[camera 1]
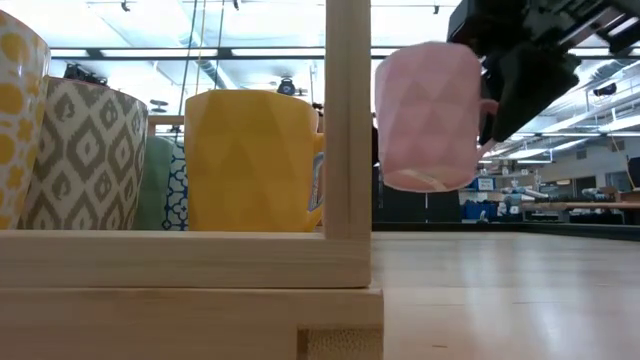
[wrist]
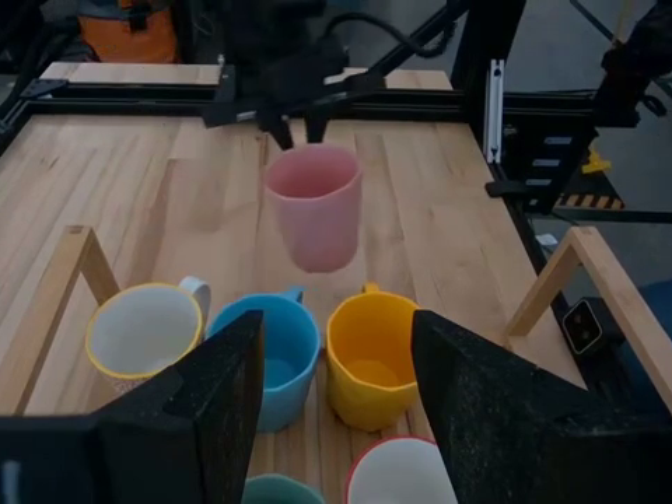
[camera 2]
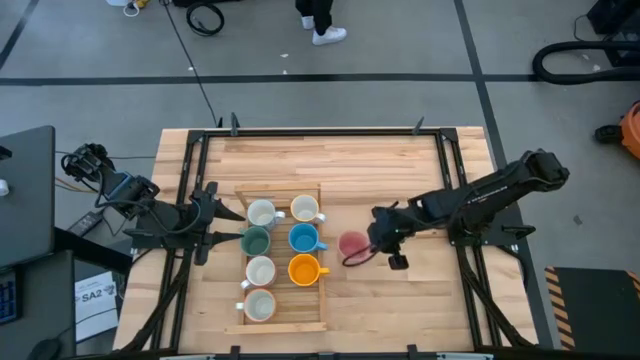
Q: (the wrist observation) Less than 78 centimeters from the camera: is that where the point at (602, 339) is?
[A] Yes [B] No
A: A
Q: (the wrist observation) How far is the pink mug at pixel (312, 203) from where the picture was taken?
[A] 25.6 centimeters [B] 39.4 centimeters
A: B
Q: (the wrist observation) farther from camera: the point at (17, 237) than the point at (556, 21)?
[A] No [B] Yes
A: A
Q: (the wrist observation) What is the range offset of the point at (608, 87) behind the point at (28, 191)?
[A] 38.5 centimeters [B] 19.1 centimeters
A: B
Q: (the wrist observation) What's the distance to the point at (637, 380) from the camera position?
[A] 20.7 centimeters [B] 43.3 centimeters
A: B
